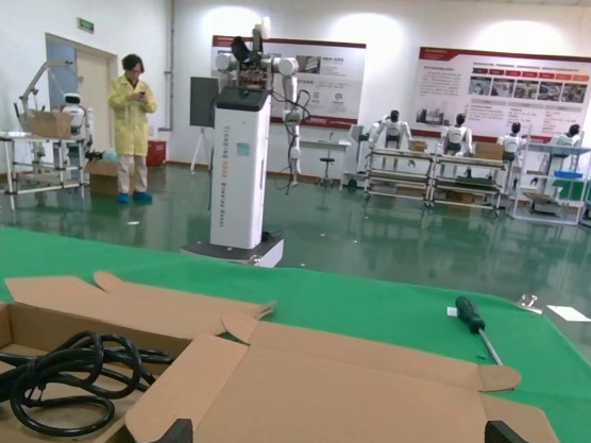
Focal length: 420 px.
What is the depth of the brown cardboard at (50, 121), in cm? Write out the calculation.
True span ≈ 27.3 cm
Edges: (49, 137), (51, 112)
Span in pixels = √((51 - 49)² + (137 - 112)²) = 25 px
Depth = focal length · true span / span in pixels = 420 · 27.3 / 25 = 458.6 cm
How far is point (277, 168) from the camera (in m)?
6.341
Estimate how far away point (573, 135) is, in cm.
578.3
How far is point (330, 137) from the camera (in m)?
6.509
